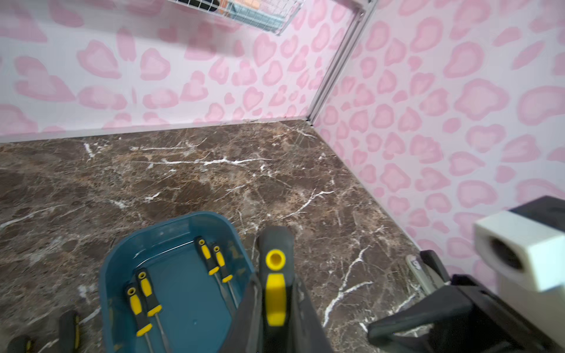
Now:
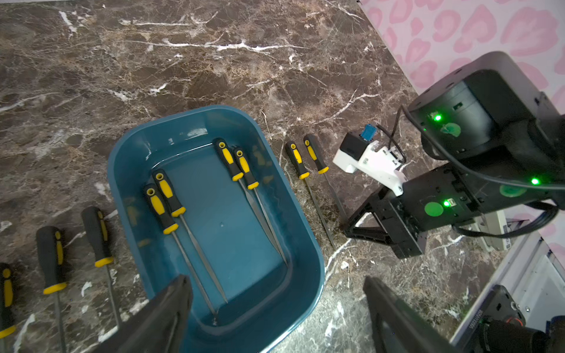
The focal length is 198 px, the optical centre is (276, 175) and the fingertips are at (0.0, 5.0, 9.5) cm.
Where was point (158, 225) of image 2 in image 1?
[133, 326]
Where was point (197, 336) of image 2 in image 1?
out of view
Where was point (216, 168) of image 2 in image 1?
[195, 263]
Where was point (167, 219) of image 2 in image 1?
[142, 319]
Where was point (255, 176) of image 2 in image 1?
[230, 269]
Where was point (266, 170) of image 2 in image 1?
[240, 262]
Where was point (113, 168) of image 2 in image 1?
[105, 270]
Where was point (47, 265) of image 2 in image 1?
out of view
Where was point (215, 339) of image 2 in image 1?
out of view
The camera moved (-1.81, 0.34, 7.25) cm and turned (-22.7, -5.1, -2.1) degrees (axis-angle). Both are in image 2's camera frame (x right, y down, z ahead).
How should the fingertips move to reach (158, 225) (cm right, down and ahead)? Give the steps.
In image 1: (133, 326)
Lens distortion: small, but non-square pixels can throw off triangulation
Estimated depth ≈ 23.9 cm
Right of the camera ≈ -14.2 cm
Down from the camera ≈ 5.6 cm
Offset = (right, down, depth) - fingertips = (-14.2, 5.6, 23.9) - (0.0, 5.0, 9.5) = (-14.2, 0.6, 14.4) cm
Between the fingers? no
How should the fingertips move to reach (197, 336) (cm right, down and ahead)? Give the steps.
In image 1: out of view, so can't triangulate
Estimated depth ≈ 20.5 cm
Right of the camera ≈ -8.2 cm
Down from the camera ≈ 15.7 cm
Offset = (right, down, depth) - fingertips = (-8.2, 15.7, 20.5) - (0.0, 5.0, 9.5) = (-8.2, 10.7, 11.0) cm
Between the fingers? no
